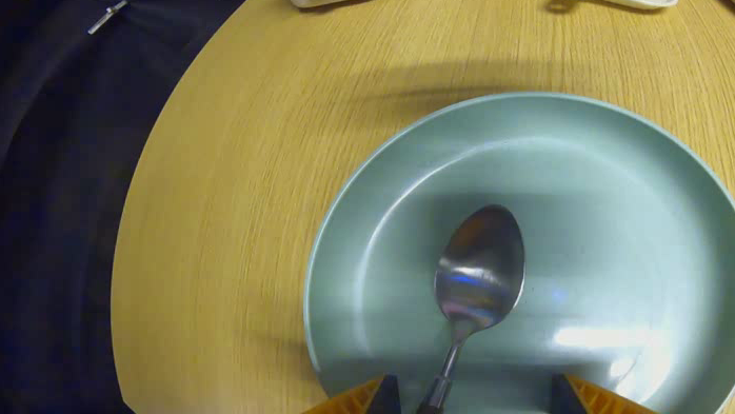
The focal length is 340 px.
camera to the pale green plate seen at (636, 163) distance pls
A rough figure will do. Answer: Approx. 12 centimetres.
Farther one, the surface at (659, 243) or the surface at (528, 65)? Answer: The surface at (528, 65).
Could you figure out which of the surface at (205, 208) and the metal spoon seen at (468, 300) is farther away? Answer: The surface at (205, 208).
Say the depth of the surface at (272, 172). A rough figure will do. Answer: Approx. 23 centimetres.
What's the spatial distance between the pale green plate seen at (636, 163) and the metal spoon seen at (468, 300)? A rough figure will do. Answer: Approx. 11 centimetres.
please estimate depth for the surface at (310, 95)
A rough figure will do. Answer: Approx. 25 centimetres.
